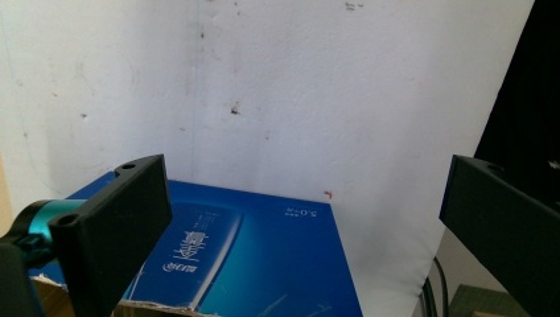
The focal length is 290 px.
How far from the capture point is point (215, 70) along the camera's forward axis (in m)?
0.274

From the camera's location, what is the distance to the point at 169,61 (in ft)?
0.892

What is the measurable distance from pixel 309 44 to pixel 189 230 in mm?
197

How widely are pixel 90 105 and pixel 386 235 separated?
349 mm

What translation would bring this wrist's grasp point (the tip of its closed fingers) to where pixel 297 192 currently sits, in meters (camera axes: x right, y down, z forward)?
(0.010, 0.031, 0.201)

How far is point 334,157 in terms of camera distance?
0.990 feet

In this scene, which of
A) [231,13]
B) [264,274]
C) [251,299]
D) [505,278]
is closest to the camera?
[505,278]

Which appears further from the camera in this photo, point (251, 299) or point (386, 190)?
point (386, 190)

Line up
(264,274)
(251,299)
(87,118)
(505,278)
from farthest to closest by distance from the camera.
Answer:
(87,118)
(264,274)
(251,299)
(505,278)

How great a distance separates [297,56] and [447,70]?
0.145 meters

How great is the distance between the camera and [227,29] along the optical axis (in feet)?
0.862

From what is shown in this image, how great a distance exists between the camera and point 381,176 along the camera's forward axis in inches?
12.14

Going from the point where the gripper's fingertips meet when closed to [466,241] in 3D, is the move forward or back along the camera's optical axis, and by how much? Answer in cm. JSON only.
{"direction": "back", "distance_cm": 2.6}

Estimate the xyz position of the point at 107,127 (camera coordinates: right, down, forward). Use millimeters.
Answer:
(-176, -31, 292)

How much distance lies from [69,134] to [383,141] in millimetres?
327

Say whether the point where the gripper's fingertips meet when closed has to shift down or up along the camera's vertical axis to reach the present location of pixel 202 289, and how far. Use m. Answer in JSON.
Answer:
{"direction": "down", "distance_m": 0.076}

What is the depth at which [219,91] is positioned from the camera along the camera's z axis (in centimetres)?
28.0

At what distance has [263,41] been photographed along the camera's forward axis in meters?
0.266

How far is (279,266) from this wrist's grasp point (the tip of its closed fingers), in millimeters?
124

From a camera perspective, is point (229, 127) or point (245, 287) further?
point (229, 127)

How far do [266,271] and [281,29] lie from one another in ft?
0.683

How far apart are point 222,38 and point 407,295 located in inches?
14.52

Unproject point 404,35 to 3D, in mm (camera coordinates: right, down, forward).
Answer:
(117, -114, 264)

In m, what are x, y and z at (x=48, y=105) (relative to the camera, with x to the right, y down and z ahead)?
(-0.232, -0.053, 0.285)

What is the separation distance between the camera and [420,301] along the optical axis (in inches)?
14.28

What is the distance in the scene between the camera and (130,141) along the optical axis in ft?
0.974

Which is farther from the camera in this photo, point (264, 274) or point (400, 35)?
point (400, 35)
